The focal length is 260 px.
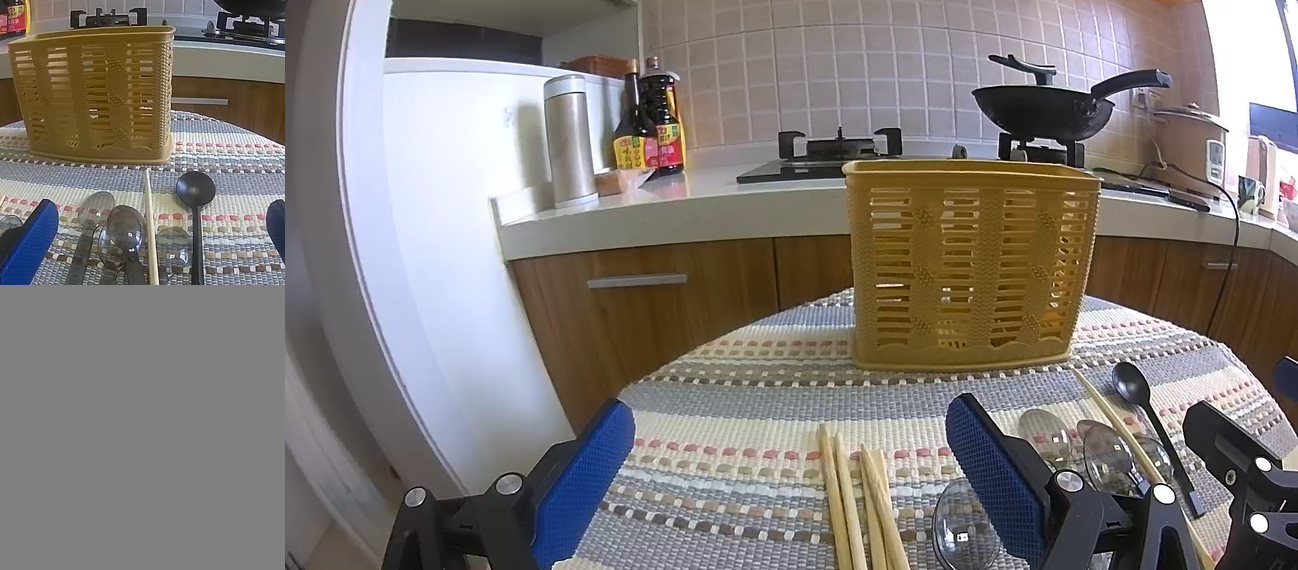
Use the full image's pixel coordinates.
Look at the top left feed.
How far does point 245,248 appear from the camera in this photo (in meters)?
0.18

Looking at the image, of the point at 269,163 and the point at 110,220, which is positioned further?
the point at 269,163

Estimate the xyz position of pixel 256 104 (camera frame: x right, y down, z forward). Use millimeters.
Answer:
(211, -70, 440)

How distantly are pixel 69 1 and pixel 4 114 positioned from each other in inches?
25.21

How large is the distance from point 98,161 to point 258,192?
0.596 feet

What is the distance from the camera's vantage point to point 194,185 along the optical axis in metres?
0.24

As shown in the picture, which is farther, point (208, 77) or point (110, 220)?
point (208, 77)

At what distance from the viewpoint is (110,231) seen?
0.645 ft

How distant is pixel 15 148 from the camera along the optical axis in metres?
0.33

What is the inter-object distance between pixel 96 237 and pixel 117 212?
0.094ft

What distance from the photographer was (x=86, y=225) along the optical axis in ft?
0.71

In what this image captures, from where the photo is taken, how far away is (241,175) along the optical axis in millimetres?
266

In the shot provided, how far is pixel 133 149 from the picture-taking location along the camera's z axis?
0.941ft

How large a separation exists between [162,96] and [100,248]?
155 millimetres

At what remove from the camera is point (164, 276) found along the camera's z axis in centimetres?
17.0

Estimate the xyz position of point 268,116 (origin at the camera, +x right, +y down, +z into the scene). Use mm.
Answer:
(243, -50, 453)

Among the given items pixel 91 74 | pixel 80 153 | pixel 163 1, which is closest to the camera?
pixel 91 74
